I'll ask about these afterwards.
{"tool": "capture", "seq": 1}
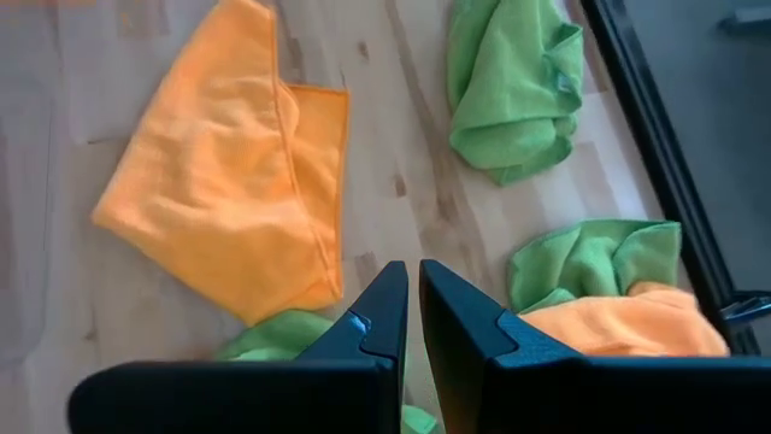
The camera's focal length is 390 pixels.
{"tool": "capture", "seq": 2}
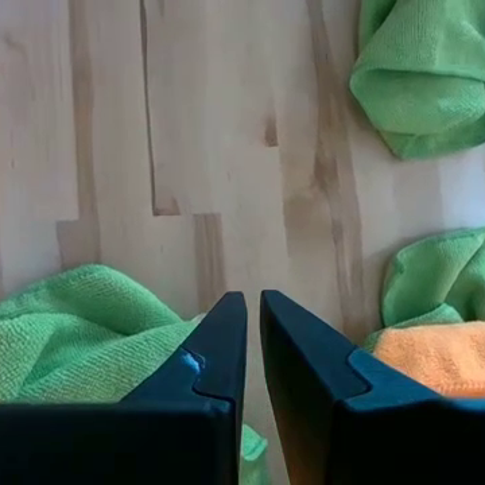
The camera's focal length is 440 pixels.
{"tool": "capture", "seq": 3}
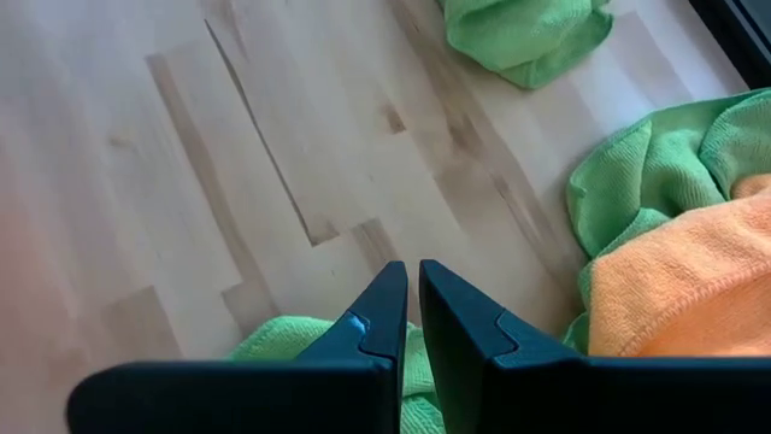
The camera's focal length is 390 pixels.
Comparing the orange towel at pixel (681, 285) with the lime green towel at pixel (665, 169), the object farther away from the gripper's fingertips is the lime green towel.
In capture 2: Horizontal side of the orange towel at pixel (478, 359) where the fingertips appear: left
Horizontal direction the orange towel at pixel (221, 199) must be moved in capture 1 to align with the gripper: right.
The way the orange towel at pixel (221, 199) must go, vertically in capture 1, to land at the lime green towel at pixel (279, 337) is down.
